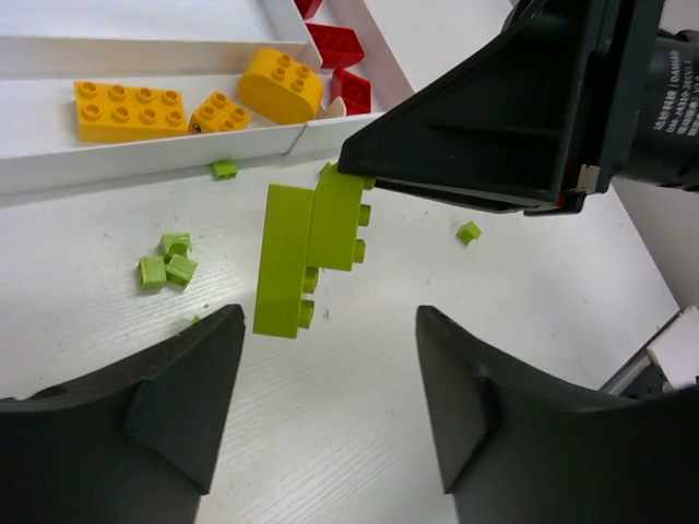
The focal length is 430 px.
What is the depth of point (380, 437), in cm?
30.6
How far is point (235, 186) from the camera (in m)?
0.316
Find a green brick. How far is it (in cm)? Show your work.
Location: (151, 266)
Opposite edges: (152, 257), (152, 289)
Apparent span = 289 - 257 = 32 px
True span ~ 2.0 cm
Depth = focal length * true span / apparent span = 430 * 2.0 / 32 = 26.9 cm
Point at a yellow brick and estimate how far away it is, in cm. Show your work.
Location: (280, 87)
Opposite edges: (246, 70), (317, 107)
Apparent span = sqrt((317 - 246)**2 + (107 - 70)**2) = 80 px
True span ~ 5.8 cm
Depth = focal length * true span / apparent span = 430 * 5.8 / 80 = 31.2 cm
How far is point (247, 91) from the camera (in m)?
0.326
